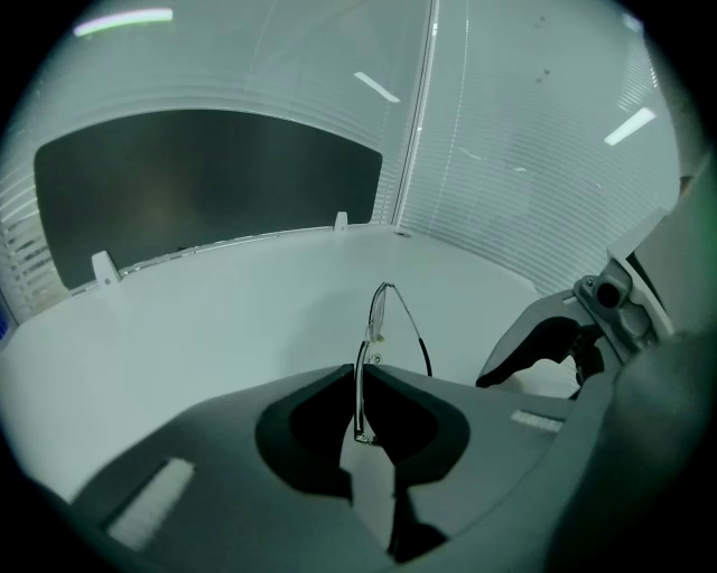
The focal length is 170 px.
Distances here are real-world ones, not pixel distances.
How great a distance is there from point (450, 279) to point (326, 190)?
36.0 cm

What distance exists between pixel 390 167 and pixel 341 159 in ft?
1.003

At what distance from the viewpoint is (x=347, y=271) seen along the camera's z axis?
0.283m

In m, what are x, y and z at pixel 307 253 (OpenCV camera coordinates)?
(-0.098, -0.058, 0.313)

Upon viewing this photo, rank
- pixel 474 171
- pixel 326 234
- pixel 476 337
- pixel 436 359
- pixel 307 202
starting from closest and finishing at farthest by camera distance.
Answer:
pixel 436 359
pixel 476 337
pixel 307 202
pixel 326 234
pixel 474 171

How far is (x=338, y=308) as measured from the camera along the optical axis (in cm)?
20.2

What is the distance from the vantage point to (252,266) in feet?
0.793

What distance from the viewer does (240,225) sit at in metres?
0.279

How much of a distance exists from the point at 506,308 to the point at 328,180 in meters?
0.486

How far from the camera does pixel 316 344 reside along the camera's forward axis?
0.153 m

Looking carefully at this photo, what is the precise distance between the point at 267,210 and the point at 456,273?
0.438m

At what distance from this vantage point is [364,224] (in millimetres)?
596

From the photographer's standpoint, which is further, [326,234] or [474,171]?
[474,171]

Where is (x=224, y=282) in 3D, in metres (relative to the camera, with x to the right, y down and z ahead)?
(-0.186, -0.002, 0.198)

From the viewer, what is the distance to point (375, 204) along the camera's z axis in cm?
61.6

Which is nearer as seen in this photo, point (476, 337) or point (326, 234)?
point (476, 337)

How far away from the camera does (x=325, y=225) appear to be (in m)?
0.443
